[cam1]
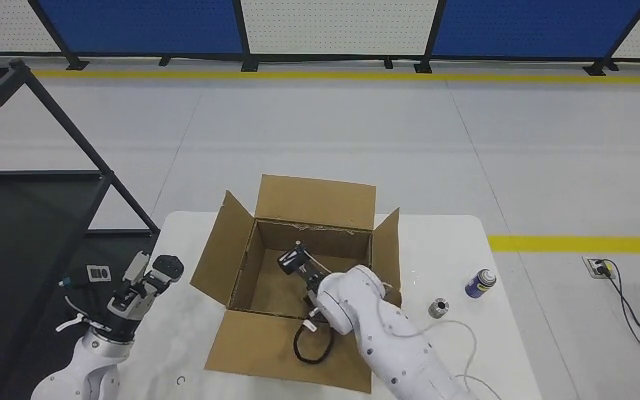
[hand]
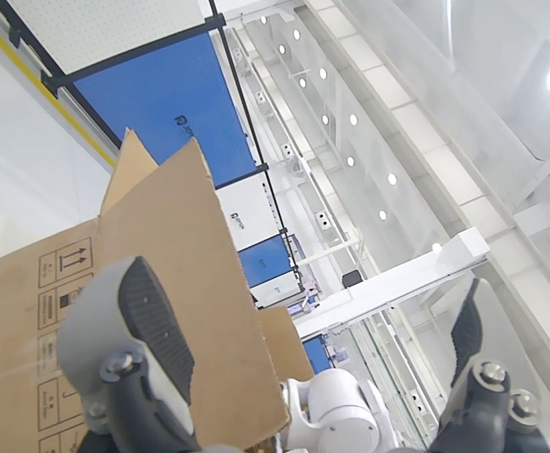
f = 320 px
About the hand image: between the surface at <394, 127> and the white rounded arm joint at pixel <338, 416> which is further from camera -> The surface at <394, 127>
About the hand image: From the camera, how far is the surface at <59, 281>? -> 0.27m
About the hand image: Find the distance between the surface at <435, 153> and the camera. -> 6.89m
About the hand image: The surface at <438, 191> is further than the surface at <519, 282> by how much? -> 1.59m
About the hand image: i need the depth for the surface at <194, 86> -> 2.54m
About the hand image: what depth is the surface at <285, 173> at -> 9.19m
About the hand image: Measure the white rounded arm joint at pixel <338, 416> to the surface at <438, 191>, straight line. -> 7.78m
